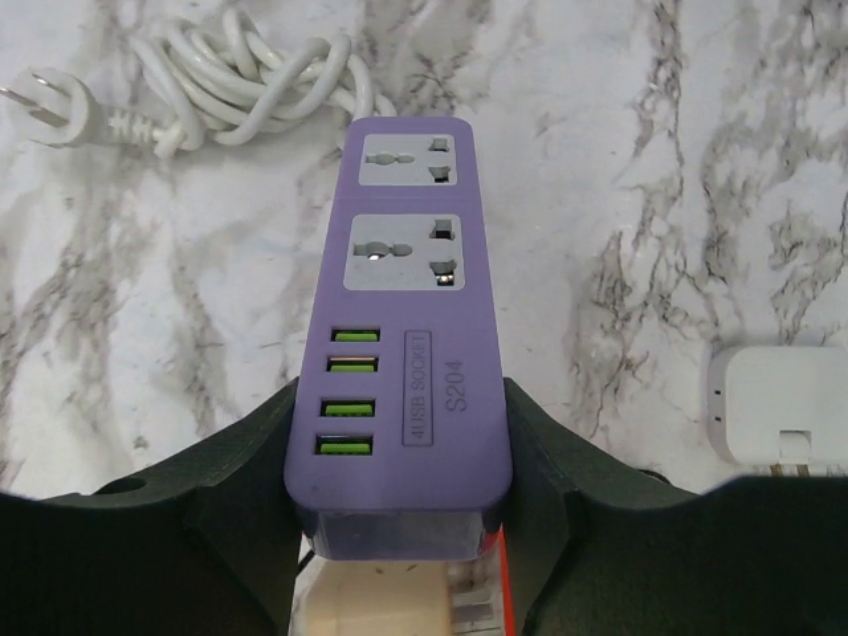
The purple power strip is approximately 47 mm in width.
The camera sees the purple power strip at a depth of 105 mm.
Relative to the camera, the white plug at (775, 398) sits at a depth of 243 mm.
